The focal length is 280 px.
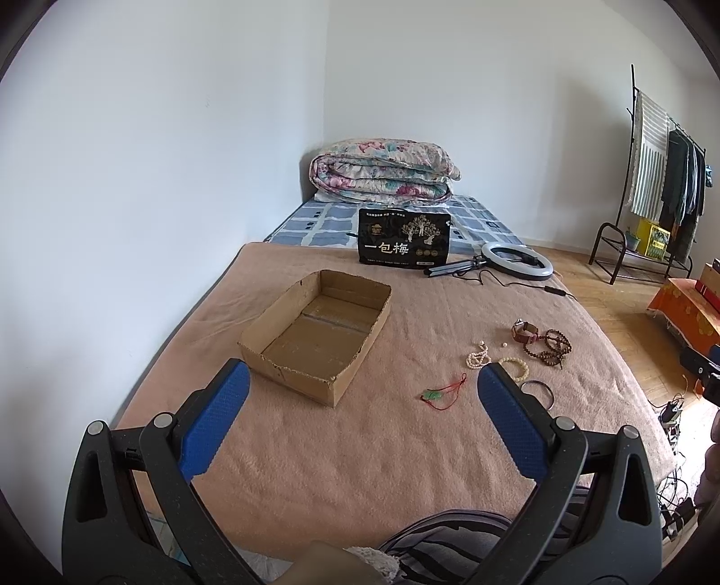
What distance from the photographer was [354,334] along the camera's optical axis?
0.493 meters

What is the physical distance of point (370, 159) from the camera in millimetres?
1232

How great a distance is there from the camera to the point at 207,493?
0.732ft

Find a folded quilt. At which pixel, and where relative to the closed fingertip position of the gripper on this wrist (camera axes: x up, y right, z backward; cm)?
(382, 173), offset (57.6, 10.5, -115.5)

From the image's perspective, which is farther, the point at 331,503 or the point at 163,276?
the point at 163,276

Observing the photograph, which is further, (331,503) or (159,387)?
(159,387)

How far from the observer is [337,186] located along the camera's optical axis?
4.252 ft

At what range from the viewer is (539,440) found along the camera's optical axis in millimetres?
61

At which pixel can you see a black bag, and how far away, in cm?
[404,242], 70.1 cm

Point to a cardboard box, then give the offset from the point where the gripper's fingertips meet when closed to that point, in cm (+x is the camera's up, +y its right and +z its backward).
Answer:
[315,333], offset (-5.4, -8.3, -36.0)

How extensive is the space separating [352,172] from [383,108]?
2.117 ft

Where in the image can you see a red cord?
(441, 392)

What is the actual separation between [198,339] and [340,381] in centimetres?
29.8

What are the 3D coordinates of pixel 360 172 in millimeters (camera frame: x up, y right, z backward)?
(545, -3, -1281)

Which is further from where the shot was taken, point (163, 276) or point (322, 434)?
point (163, 276)

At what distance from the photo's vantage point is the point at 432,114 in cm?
150.2

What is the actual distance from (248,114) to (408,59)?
4.235ft

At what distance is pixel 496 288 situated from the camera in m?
0.657

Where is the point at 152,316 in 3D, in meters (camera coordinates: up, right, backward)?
(-0.061, -0.392, -0.410)

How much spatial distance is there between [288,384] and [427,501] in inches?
9.68

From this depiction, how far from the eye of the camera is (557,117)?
135.5cm
